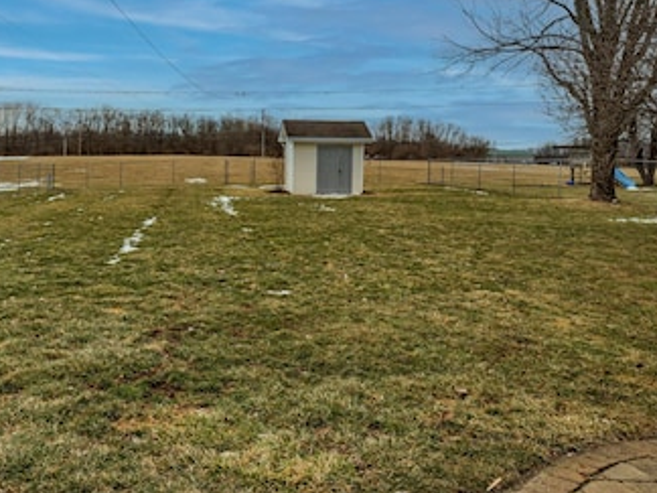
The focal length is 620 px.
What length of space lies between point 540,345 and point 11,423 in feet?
13.2

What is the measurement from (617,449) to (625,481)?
409 mm

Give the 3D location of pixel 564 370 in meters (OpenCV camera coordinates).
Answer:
(1.60, 0.84, 4.81)

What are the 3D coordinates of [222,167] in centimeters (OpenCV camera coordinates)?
(-746, -551, 4216)

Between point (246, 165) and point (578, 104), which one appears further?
point (246, 165)

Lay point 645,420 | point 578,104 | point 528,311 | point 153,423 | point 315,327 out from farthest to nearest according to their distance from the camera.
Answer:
1. point 578,104
2. point 528,311
3. point 315,327
4. point 645,420
5. point 153,423

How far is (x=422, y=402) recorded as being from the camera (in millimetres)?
3905

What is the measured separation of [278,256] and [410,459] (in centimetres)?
616

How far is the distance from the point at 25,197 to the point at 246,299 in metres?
17.2

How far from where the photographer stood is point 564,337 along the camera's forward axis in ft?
18.7

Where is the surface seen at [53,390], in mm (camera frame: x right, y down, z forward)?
(-1647, 867, 3577)

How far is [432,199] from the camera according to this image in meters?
20.4

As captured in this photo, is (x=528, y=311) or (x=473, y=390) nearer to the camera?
(x=473, y=390)

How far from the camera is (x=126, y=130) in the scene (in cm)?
5859

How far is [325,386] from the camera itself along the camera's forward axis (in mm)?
4045

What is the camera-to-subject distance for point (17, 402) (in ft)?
11.0

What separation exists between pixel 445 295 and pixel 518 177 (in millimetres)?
39252

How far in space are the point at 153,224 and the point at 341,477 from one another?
10497mm

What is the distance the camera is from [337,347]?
4.92 metres

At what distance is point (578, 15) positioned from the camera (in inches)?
738

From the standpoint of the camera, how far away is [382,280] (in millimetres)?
7714

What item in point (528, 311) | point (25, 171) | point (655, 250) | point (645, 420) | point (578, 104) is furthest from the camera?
point (25, 171)
